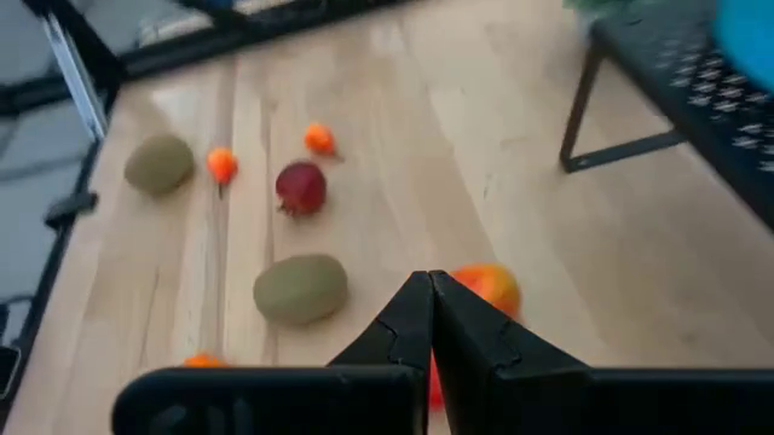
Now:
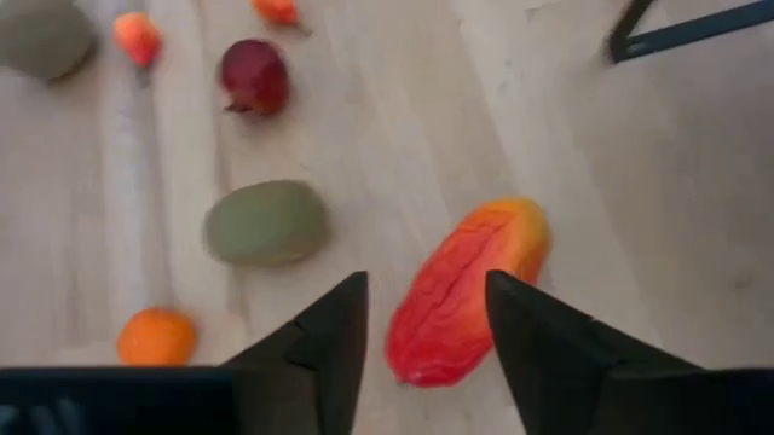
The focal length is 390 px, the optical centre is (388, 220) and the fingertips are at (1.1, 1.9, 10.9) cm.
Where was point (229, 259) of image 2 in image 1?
[269, 311]
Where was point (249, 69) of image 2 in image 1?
[297, 182]
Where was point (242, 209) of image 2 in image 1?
[283, 272]
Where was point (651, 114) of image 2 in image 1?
[599, 208]
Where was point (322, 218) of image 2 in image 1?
[344, 283]
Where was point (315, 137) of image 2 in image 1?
[342, 228]
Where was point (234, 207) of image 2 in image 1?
[277, 270]
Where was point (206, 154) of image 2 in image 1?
[259, 241]
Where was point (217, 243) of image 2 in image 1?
[261, 298]
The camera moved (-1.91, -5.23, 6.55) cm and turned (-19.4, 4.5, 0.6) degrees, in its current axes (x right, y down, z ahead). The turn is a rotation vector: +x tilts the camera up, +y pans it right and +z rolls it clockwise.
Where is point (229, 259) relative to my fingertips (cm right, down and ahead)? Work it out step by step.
Match in image 1: (269, 311)
Lens distortion: small
Without the rotation = (269, 311) rotated by (19.4, -4.5, -0.6) degrees = (238, 179)
Parallax in y = 179 - 259 = -80 px
Pixels from centre = 179 - 220 = -41 px
Depth = (focal length * move down - pixels from centre * move ahead) / parallax = (390 * (-5.23) - (-41) * 6.55) / (-80) = (-2039.7 - (-268.55)) / (-80) = -1771.15 / (-80) = 22.1 cm
Right of the camera = (x - centre x) * depth / focal length = (229 - 388) * 22.1 / 390 = -9.0 cm
Down from the camera = (y - centre y) * depth / focal length = (259 - 220) * 22.1 / 390 = 2.2 cm
Offset = (right, down, depth) - fingertips = (-9.0, 2.2, 22.1) - (1.1, 1.9, 10.9) = (-10.1, 0.3, 11.2) cm
Between the fingers? no
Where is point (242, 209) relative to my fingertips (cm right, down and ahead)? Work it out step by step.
Match in image 1: (283, 272)
Lens distortion: small
Without the rotation = (283, 272) rotated by (19.4, -4.5, -0.6) degrees = (247, 139)
Parallax in y = 139 - 209 = -70 px
Pixels from centre = 139 - 220 = -81 px
Depth = (focal length * move down - pixels from centre * move ahead) / parallax = (390 * (-5.23) - (-81) * 6.55) / (-70) = (-2039.7 - (-530.55)) / (-70) = -1509.15 / (-70) = 21.6 cm
Right of the camera = (x - centre x) * depth / focal length = (242 - 388) * 21.6 / 390 = -8.1 cm
Down from the camera = (y - centre y) * depth / focal length = (209 - 220) * 21.6 / 390 = -0.6 cm
Offset = (right, down, depth) - fingertips = (-8.1, -0.6, 21.6) - (1.1, 1.9, 10.9) = (-9.2, -2.5, 10.7) cm
Between the fingers? no
